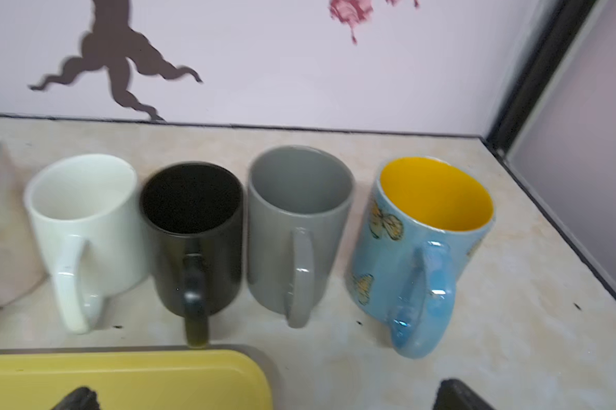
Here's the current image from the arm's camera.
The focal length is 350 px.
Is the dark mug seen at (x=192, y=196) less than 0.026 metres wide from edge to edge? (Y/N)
N
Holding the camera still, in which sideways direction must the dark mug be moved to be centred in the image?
right
